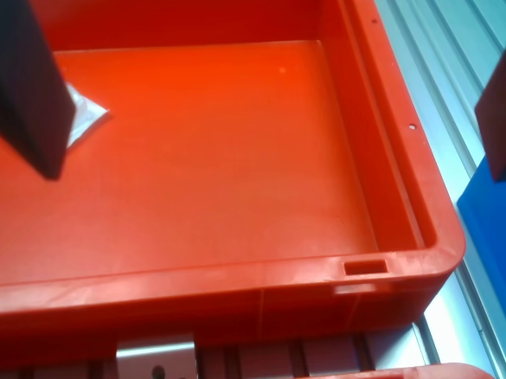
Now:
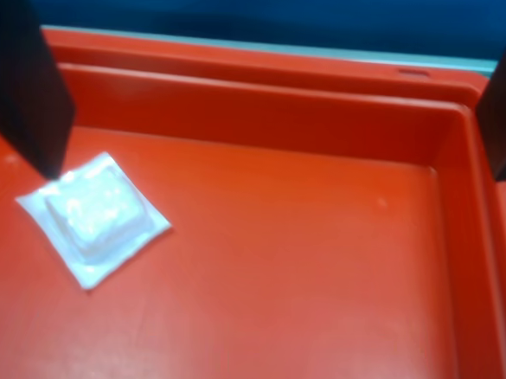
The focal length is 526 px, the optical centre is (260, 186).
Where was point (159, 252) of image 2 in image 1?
[104, 134]
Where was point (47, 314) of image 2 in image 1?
[16, 193]
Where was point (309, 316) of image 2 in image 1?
[239, 157]
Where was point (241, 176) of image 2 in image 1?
[162, 69]
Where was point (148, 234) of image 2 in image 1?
[89, 121]
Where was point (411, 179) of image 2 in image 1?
[302, 51]
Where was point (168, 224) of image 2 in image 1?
[106, 112]
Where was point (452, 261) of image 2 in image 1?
[342, 98]
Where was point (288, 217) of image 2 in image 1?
[208, 93]
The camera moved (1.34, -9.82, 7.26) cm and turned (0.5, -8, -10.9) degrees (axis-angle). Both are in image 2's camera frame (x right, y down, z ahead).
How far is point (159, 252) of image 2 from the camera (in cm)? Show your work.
In image 1: (104, 134)
Lens distortion: small
Corrected for the turn = (104, 134) rotated by (-0.5, 8, 10.9) degrees = (193, 119)
Disparity in y = 119 − 252 = -133 px
Pixels from centre = 119 − 186 = -67 px
Depth = (focal length × move down − pixels from centre × move ahead) ÷ disparity = (526 × (-9.82) − (-67) × 7.26) ÷ (-133) = (-5165.32 − (-486.42)) ÷ (-133) = -4678.9 ÷ (-133) = 35.2 cm
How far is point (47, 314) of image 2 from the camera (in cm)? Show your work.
In image 1: (16, 193)
Lens distortion: small
Corrected for the turn = (16, 193) rotated by (-0.5, 8, 10.9) degrees = (102, 160)
Disparity in y = 160 − 314 = -154 px
Pixels from centre = 160 − 186 = -26 px
Depth = (focal length × move down − pixels from centre × move ahead) ÷ disparity = (526 × (-9.82) − (-26) × 7.26) ÷ (-154) = (-5165.32 − (-188.76)) ÷ (-154) = -4976.56 ÷ (-154) = 32.3 cm
